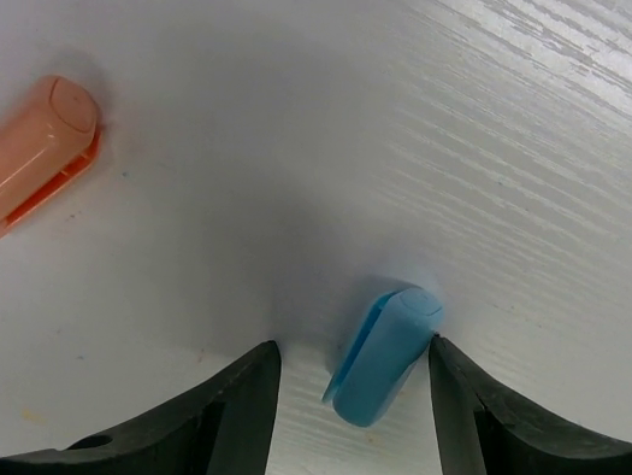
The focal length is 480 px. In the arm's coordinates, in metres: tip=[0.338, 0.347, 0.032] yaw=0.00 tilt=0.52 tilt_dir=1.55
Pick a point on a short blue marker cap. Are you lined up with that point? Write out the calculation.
Short blue marker cap: at (401, 322)
Going straight down, the gripper lands at: (354, 348)
Offset right in the image ≈ 0.015 m
Offset up in the image ≈ 0.010 m
Image right, in the arm's axes = (cos(yaw), sin(yaw)) = (cos(0.00), sin(0.00)) = (1.000, 0.000)
Image up, in the arm's axes = (-sin(yaw), cos(yaw)) = (0.000, 1.000)
Move = offset right * image right + offset up * image up = 0.015 * (1.000, 0.000) + 0.010 * (0.000, 1.000) = (0.015, 0.010) m
New position = tip + move = (0.338, 0.347) + (0.015, 0.010) = (0.353, 0.357) m
Length of the move = sqrt(0.015^2 + 0.010^2) = 0.018 m
Lined up (within 0.02 m)? 0.018 < 0.02, so yes
